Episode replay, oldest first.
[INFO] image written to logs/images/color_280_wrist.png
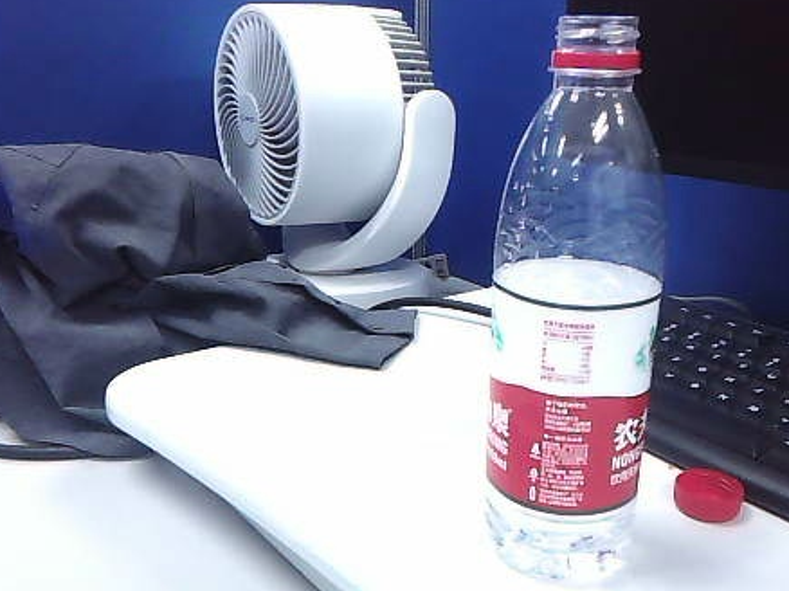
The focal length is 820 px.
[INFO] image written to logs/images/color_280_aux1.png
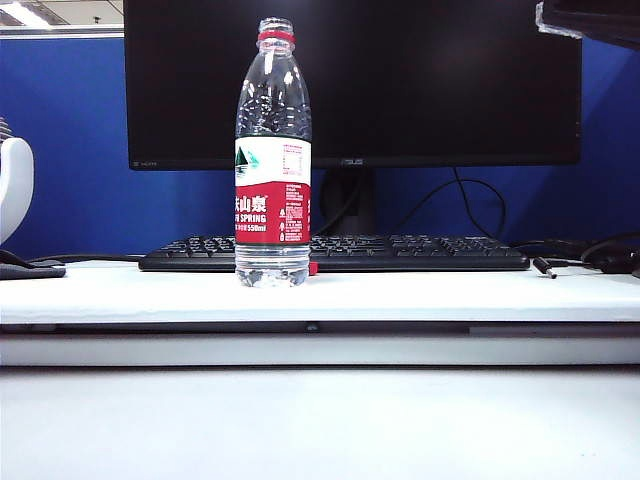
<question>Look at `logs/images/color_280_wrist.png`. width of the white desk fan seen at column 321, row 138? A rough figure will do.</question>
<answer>9 in</answer>
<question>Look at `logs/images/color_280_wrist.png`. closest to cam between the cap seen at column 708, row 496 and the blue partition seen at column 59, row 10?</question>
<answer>the cap</answer>
